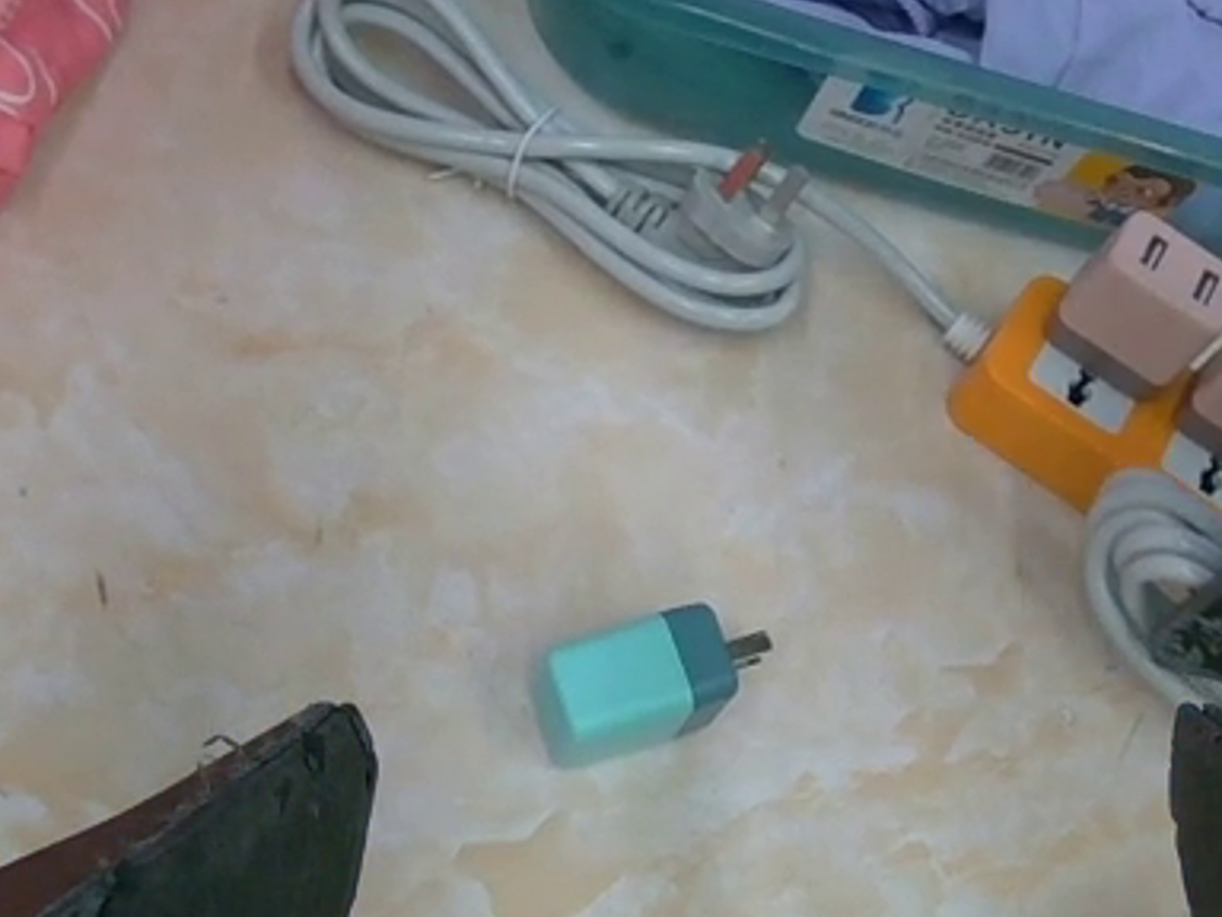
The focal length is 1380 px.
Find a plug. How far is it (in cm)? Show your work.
Pixel: (638, 682)
Edges: (540, 717), (769, 640)
Span in pixels = √((769 - 540)² + (717 - 640)²) = 242 px
Real span ≈ 6.5 cm
Distance from the camera = focal length · real span / span in pixels = 1380 · 6.5 / 242 = 37.1 cm
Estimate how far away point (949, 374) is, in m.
0.452
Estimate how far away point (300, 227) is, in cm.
40.7
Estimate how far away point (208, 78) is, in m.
0.416
